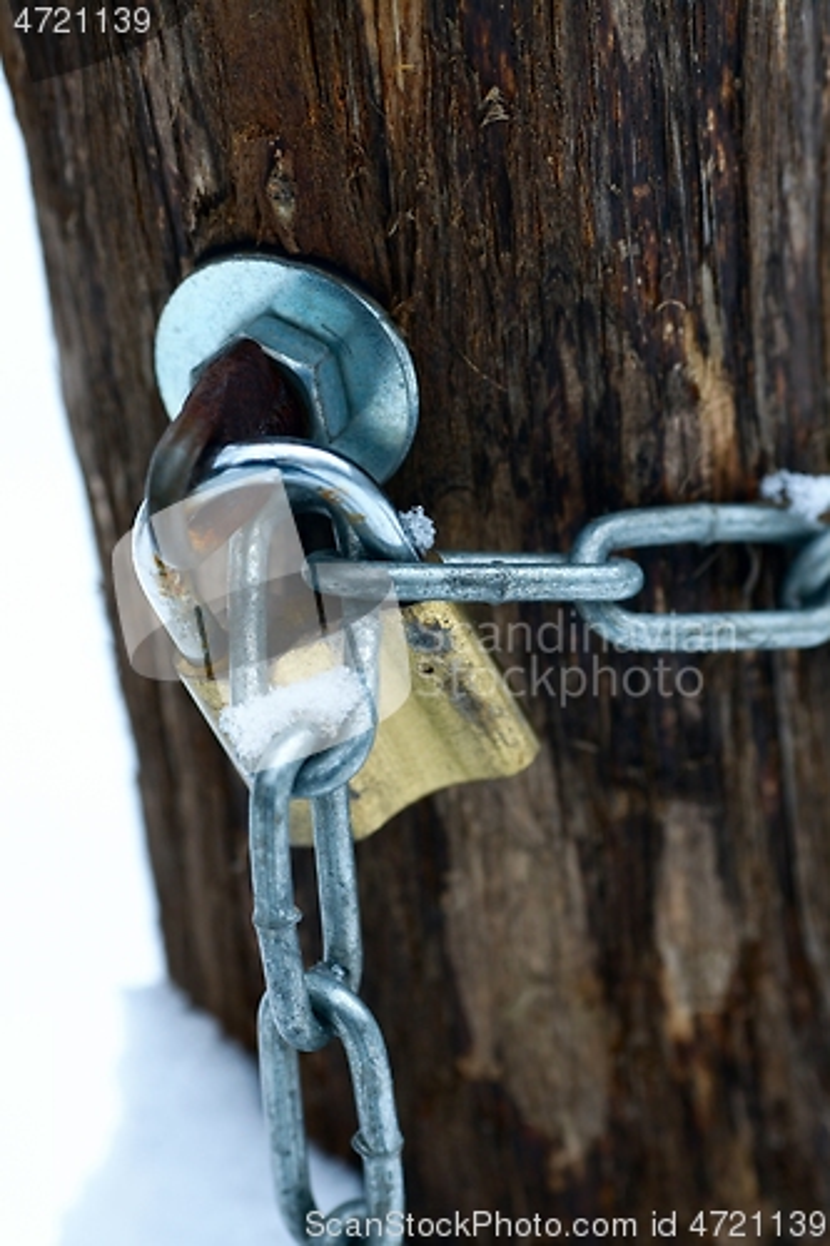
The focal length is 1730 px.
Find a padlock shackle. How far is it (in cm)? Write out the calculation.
Position in the image: (322, 489)
Edges: (225, 447), (417, 551)
Apparent size = √((417 - 225)² + (551 - 447)²) = 218 px
Physical size ≈ 3.4 cm
Distance = focal length · physical size / apparent size = 1730 · 3.4 / 218 = 27.0 cm
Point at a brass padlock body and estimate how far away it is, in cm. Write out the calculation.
Position in the image: (422, 726)
Edges: (230, 753), (514, 701)
Apparent size = √((514 - 230)² + (753 - 701)²) = 289 px
Physical size ≈ 5.0 cm
Distance = focal length · physical size / apparent size = 1730 · 5.0 / 289 = 29.9 cm
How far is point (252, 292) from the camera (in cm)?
29.4
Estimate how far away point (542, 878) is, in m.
0.34
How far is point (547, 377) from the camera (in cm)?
30.1
